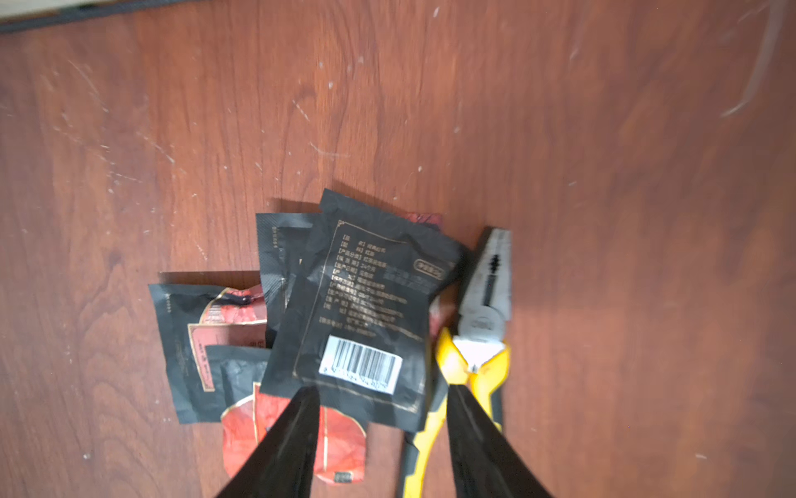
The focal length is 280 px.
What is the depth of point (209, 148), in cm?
13.8
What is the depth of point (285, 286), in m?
0.136
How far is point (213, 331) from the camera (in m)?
0.142
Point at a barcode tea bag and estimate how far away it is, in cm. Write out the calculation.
Pixel: (379, 263)
Edges: (293, 290), (428, 334)
Size in the image = sqrt((428 - 293)**2 + (334 - 290)**2) = 142 px
Physical size ~ 6.5 cm
Distance = focal length * physical size / size in the image = 280 * 6.5 / 142 = 12.8 cm
